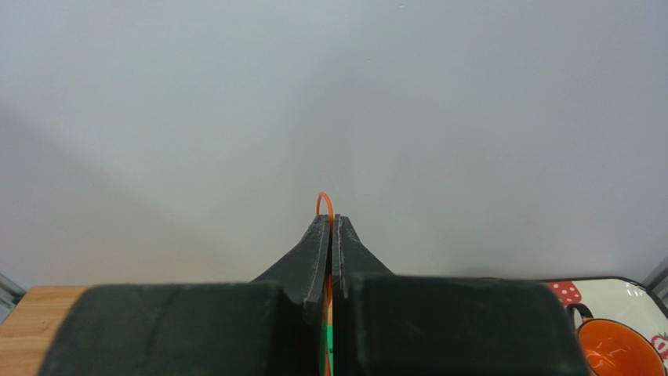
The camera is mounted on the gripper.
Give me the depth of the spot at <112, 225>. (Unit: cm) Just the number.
53.5

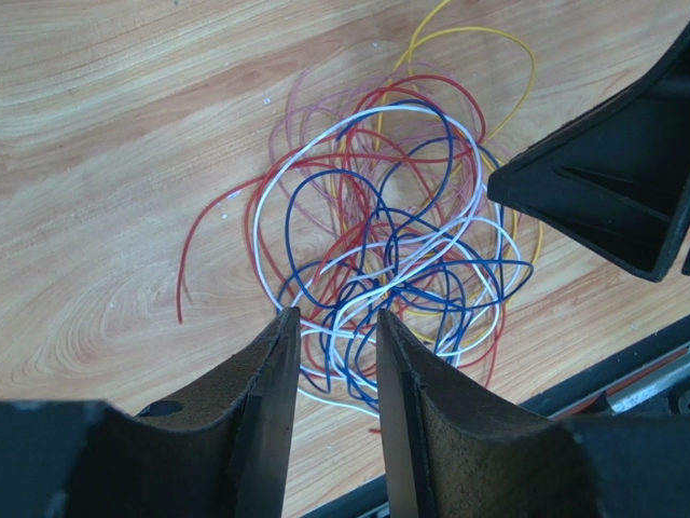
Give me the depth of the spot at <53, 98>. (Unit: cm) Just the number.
23.2

